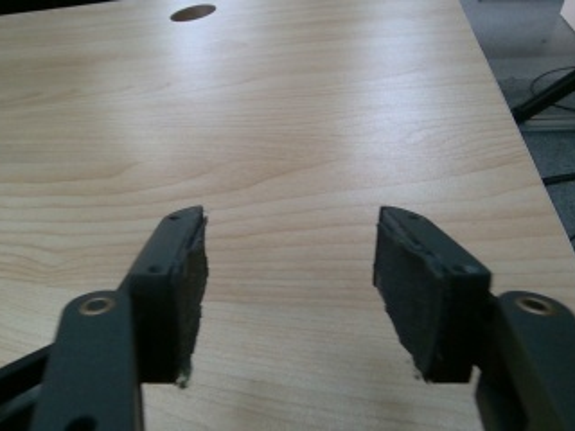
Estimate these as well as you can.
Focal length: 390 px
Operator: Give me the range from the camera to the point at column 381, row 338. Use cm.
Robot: Approx. 12.9 centimeters.
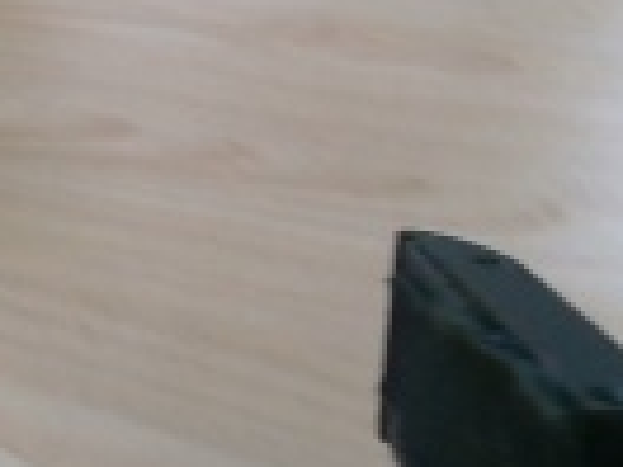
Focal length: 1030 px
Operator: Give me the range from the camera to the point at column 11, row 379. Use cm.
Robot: Approx. 22.9 centimeters.
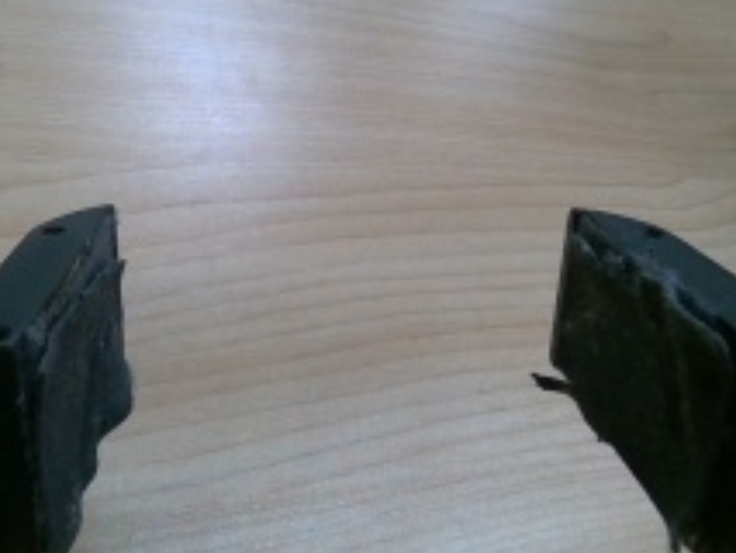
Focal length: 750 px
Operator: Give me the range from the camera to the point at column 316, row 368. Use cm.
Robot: Approx. 15.4 centimeters.
